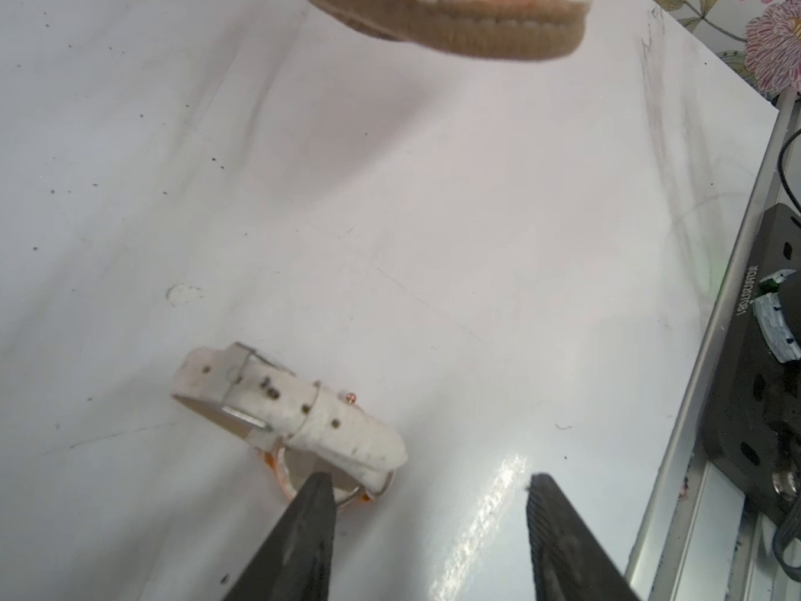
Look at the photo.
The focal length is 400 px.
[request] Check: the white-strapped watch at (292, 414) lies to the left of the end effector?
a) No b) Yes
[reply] b
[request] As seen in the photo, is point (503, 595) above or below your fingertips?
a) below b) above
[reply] a
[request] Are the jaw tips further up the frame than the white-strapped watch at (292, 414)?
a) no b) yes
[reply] a
